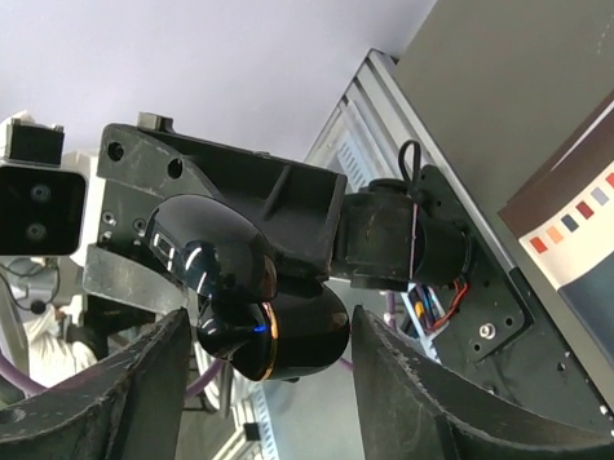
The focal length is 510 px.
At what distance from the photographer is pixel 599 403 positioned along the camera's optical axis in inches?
14.07

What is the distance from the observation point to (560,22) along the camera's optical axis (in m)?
0.43

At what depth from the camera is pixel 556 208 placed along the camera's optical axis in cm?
40.7

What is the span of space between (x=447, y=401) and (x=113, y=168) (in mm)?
165

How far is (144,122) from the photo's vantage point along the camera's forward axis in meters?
0.21

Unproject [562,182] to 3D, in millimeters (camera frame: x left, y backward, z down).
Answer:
(-200, -406, -37)

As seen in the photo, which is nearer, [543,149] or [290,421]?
[543,149]

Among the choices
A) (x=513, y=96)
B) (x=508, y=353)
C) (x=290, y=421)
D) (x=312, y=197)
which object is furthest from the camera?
(x=290, y=421)

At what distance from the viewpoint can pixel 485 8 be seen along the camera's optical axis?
1.668ft

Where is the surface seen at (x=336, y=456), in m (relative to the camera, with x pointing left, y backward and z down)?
(-0.036, -0.603, 0.275)

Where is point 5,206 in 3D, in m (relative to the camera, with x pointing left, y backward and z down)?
(0.130, -0.212, -0.010)

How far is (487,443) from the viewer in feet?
0.18

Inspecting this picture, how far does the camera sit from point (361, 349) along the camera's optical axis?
0.12 metres

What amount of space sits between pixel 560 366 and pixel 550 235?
0.330 ft

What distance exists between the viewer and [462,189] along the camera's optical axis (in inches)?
19.49

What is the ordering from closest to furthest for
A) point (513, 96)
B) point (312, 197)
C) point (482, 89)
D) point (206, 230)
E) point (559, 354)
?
point (206, 230) < point (312, 197) < point (559, 354) < point (513, 96) < point (482, 89)

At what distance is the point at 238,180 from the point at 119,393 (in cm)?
12.7

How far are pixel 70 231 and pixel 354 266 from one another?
221mm

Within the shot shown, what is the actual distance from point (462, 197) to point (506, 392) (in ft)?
0.60

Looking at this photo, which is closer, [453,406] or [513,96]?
[453,406]

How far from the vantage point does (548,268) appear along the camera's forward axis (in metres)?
0.40

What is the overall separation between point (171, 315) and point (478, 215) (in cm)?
39.5

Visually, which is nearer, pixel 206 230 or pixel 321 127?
pixel 206 230
